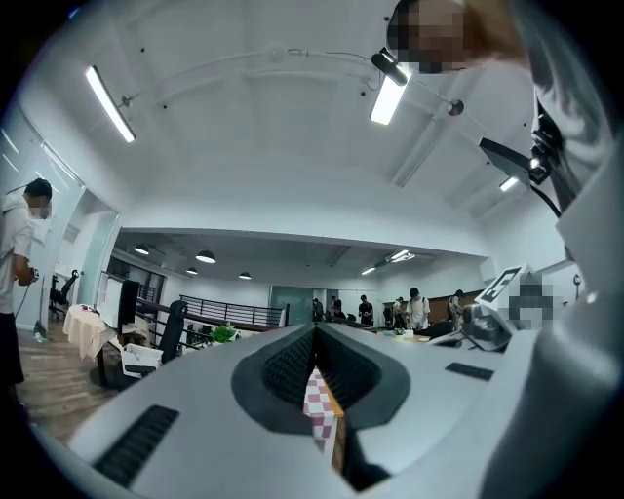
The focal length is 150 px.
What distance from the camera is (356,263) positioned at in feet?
22.565

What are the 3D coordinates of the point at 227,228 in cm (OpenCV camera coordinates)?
(-115.9, -30.7, 183.7)

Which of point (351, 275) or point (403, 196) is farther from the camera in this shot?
point (351, 275)

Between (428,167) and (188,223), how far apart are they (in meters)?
4.128

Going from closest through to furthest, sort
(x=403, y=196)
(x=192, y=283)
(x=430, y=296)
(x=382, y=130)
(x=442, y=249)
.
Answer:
(x=382, y=130)
(x=442, y=249)
(x=403, y=196)
(x=430, y=296)
(x=192, y=283)

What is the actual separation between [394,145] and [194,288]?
8754mm

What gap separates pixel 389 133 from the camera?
175.9 cm

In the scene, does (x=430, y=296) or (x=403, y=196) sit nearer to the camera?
(x=403, y=196)

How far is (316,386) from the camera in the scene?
726 mm

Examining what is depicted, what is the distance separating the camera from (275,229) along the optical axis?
189.5 cm

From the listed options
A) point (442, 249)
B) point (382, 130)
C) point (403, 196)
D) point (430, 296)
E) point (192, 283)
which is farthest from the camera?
point (192, 283)

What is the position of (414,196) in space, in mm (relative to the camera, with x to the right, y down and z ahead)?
(1987, -1062, 2419)

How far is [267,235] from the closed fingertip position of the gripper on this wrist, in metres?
1.956

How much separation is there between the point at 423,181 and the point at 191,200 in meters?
4.256

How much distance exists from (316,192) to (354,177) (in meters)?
0.801

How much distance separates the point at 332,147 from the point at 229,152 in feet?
6.382

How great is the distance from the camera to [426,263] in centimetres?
457.5

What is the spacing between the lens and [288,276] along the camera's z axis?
6478mm

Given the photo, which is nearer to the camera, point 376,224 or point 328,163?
point 376,224

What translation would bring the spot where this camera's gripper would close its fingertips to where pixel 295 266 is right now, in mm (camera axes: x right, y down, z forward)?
(-761, 662, 6521)

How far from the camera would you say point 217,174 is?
2.168 meters

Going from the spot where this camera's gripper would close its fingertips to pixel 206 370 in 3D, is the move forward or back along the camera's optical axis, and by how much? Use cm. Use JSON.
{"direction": "back", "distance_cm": 7.1}

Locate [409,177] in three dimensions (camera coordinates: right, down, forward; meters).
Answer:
(1.693, -1.273, 2.123)

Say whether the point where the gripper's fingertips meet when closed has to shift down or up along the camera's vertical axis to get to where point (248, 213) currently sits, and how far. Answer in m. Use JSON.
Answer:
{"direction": "up", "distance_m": 0.578}

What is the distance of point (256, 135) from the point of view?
202.3 centimetres

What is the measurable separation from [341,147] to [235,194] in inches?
75.01

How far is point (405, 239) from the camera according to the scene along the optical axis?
6.705ft
